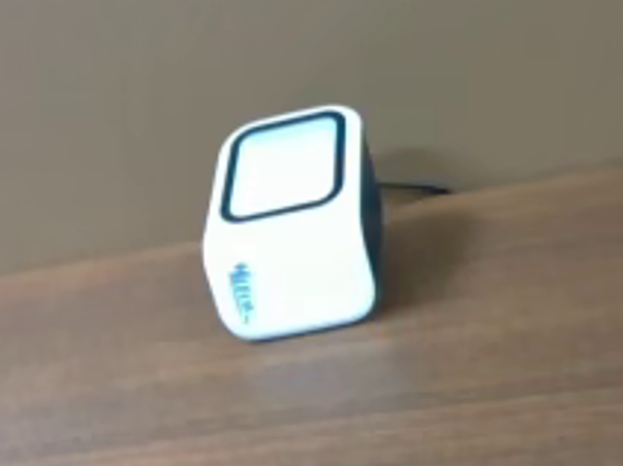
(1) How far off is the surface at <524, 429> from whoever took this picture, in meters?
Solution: 0.399 meters
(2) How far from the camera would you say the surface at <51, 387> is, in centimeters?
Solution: 56.9 centimeters
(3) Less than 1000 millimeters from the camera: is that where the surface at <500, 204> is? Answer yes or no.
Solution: Yes
